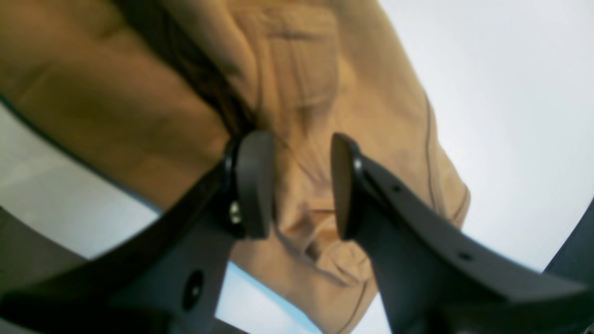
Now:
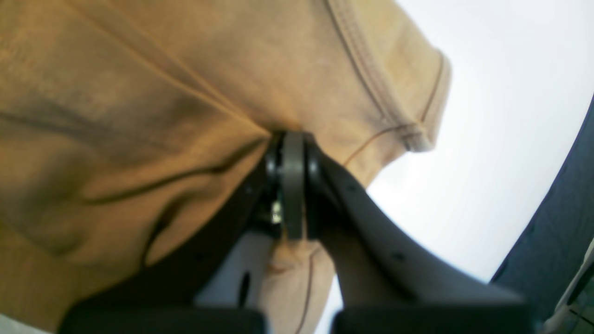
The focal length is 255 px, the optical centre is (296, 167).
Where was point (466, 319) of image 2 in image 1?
on the gripper
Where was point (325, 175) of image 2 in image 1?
on the gripper
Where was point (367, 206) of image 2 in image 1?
on the gripper
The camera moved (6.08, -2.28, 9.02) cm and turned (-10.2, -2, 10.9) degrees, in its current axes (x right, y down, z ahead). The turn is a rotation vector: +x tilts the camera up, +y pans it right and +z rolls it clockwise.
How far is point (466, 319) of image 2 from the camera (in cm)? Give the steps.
Match in image 1: it moves with the camera, so can't triangulate
Depth ≈ 3.7 cm
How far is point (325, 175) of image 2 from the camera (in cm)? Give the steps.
Match in image 1: it moves with the camera, so can't triangulate
Depth ≈ 8.7 cm
